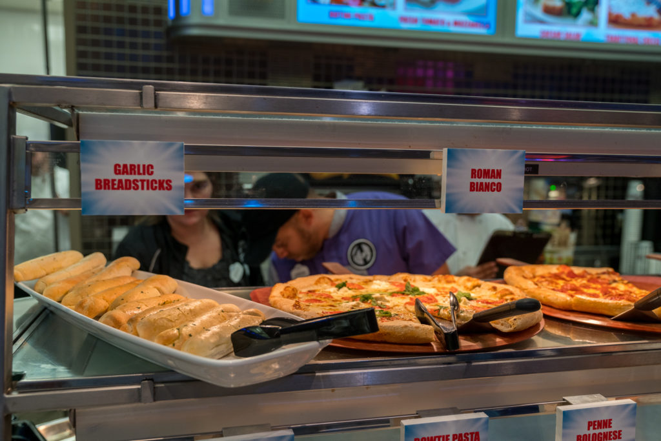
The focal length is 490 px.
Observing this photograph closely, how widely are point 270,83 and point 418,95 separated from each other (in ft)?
8.60

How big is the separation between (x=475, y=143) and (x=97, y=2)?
3.00 meters

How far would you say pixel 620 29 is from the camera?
3375mm

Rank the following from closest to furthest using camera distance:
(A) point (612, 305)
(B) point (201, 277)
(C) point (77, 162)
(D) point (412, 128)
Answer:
(C) point (77, 162)
(D) point (412, 128)
(A) point (612, 305)
(B) point (201, 277)

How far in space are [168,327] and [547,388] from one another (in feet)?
2.74

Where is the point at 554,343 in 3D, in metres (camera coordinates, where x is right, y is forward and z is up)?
(0.51, 1.11, -0.28)

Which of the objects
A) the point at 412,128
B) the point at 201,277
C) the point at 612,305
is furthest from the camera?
the point at 201,277

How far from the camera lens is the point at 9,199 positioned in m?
0.87

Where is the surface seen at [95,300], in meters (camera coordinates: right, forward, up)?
(-0.50, 1.06, -0.17)

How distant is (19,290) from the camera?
1.45m

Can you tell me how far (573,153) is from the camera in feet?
3.58

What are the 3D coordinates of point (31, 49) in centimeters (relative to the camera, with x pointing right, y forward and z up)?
(-205, 338, 117)

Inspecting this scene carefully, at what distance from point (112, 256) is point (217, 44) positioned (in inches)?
61.4

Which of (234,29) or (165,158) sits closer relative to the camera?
(165,158)

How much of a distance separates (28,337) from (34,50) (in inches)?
118

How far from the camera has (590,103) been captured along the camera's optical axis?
110cm

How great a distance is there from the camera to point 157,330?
35.5 inches

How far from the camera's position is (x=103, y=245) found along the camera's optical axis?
3328 millimetres

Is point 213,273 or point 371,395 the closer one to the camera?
point 371,395

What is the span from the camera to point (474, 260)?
12.4 ft

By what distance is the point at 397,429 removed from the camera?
44.7 inches

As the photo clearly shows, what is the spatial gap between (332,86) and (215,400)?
279cm

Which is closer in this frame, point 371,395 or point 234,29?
point 371,395
